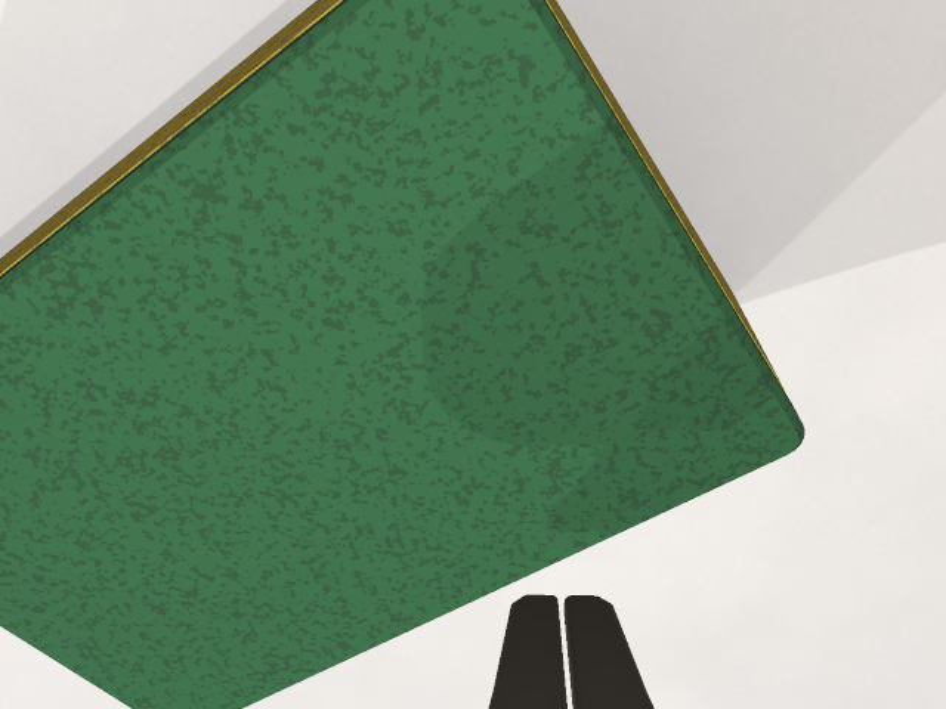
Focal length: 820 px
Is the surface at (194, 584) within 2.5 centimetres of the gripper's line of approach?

No

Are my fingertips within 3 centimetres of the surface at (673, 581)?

No

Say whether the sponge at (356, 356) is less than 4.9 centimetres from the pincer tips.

Yes

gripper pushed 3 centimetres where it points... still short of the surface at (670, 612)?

Yes

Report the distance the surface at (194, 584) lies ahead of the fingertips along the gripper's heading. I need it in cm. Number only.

0.9

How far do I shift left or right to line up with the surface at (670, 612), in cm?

2.9 right

